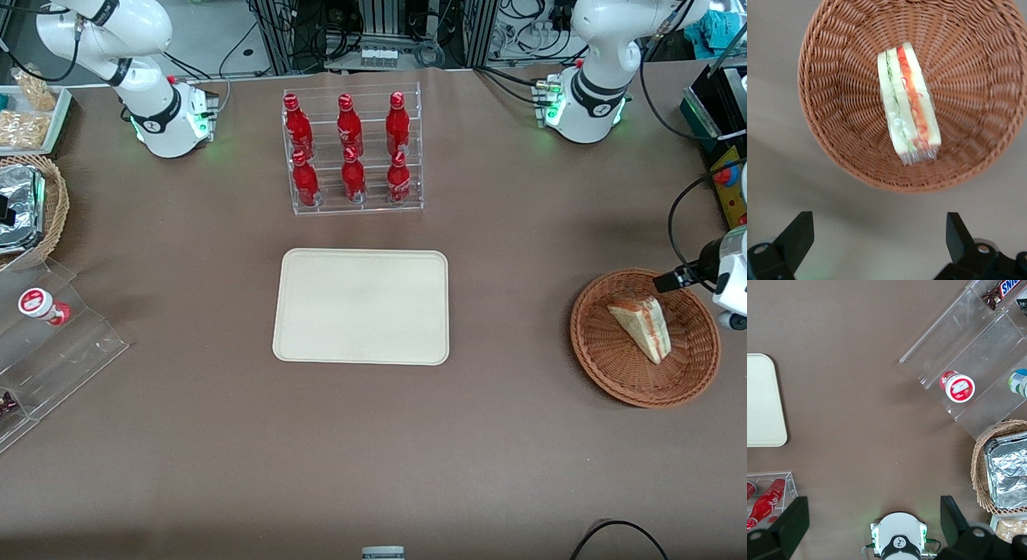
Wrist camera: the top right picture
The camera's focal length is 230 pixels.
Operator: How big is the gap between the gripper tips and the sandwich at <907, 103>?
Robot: Approximately 12.9cm.
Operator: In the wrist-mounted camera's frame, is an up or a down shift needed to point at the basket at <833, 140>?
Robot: Up.
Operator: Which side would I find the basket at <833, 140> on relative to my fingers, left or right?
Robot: Left.
